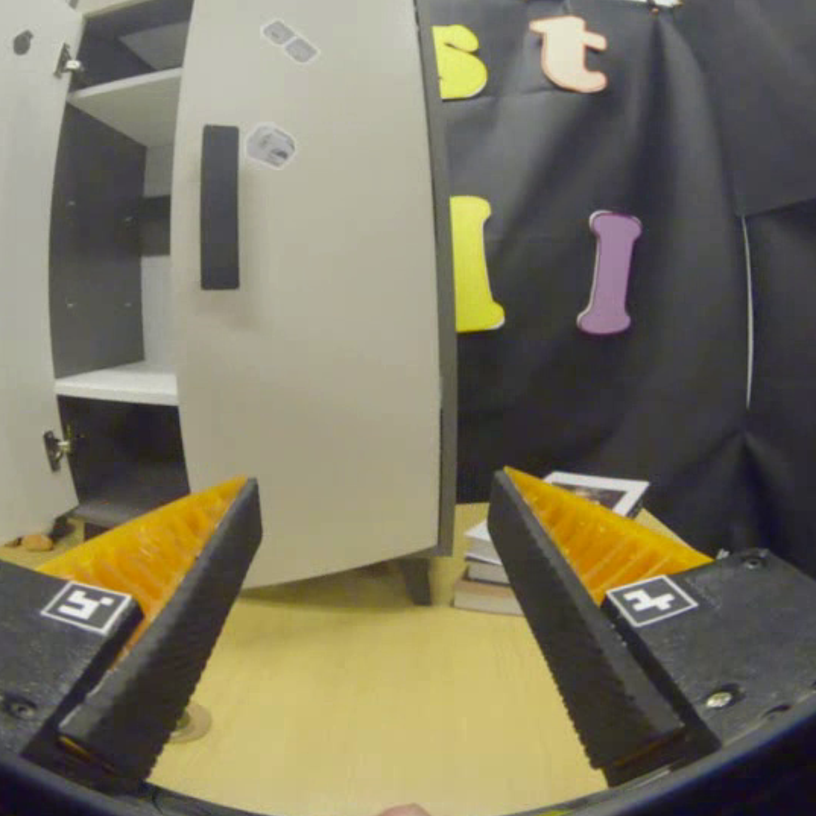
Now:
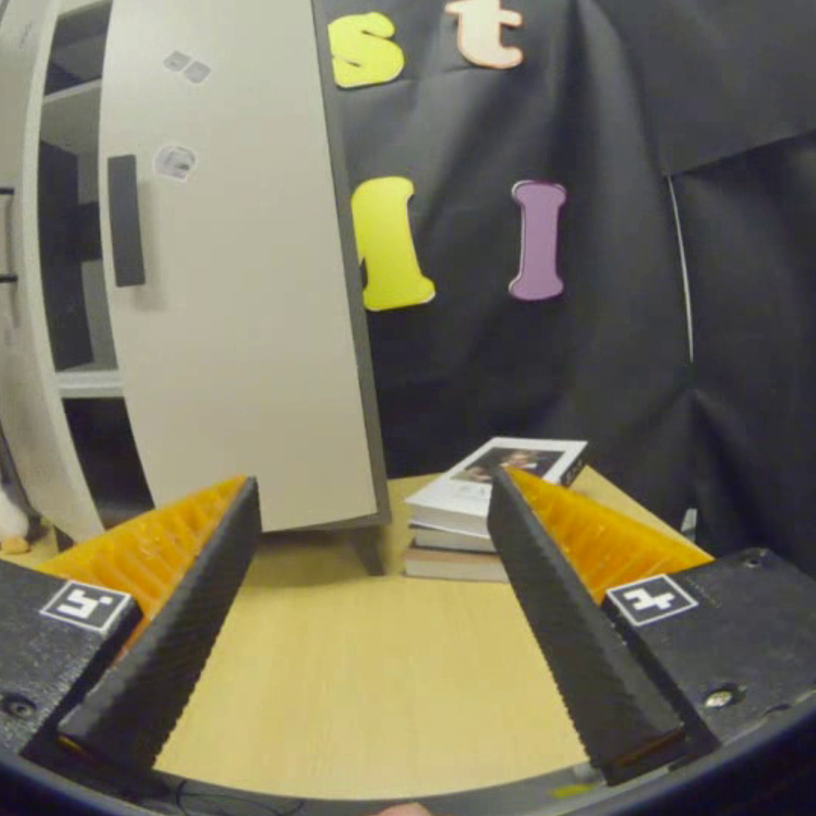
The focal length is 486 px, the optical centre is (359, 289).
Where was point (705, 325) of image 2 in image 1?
[765, 370]
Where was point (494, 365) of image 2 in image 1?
[554, 397]
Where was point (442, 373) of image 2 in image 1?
[502, 401]
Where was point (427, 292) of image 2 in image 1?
[497, 318]
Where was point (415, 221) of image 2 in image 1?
[490, 244]
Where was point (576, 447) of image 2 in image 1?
[638, 488]
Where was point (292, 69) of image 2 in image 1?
[393, 69]
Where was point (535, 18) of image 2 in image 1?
[619, 43]
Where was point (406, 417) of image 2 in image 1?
[469, 446]
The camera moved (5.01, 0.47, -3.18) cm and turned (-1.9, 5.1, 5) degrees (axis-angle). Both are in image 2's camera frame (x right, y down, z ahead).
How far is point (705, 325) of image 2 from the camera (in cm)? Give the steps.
Match in image 1: (765, 370)
Lens distortion: too large to triangulate
Depth by eye ≈ 88.9 cm
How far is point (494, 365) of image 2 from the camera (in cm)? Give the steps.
Match in image 1: (554, 397)
Lens distortion: too large to triangulate
Depth by eye ≈ 102.3 cm
